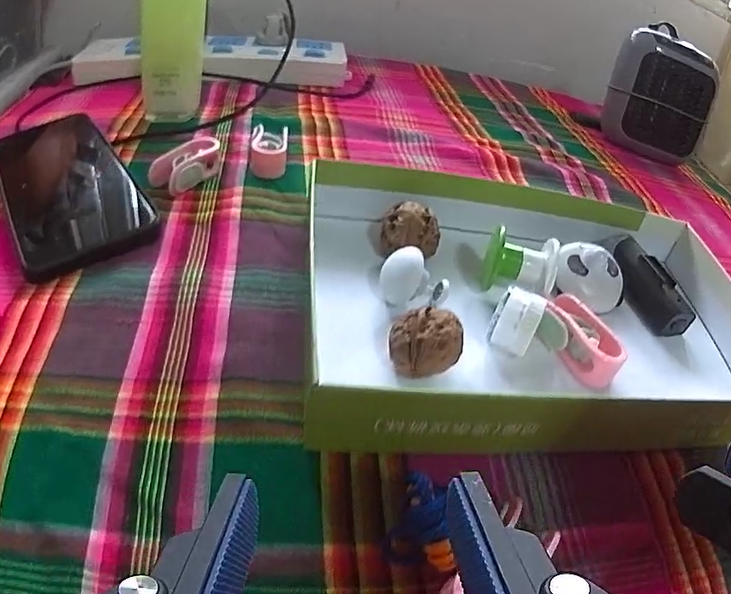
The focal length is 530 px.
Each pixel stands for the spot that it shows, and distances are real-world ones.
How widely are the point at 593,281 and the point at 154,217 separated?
0.223 meters

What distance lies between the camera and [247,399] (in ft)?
0.600

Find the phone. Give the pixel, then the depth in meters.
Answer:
[71,193], 0.248 meters

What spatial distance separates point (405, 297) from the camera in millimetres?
221

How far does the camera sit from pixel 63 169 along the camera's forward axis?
0.865ft

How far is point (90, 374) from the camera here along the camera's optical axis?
0.591 feet

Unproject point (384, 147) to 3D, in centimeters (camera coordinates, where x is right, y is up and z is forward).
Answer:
(1.4, 10.5, 35.9)

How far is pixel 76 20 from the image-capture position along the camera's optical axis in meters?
0.510

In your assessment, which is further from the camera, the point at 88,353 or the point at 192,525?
the point at 88,353

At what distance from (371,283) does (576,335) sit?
0.095 meters

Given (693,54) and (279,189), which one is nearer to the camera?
(279,189)

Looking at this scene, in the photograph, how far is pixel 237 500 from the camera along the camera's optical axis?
0.102 meters

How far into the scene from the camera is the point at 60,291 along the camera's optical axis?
0.686 ft

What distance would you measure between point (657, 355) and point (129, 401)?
9.75 inches

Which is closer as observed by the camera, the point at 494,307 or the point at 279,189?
the point at 494,307

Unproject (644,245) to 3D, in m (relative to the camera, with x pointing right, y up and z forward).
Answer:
(0.177, 0.037, 0.300)

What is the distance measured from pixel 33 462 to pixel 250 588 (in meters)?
0.088

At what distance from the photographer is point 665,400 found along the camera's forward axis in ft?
0.550
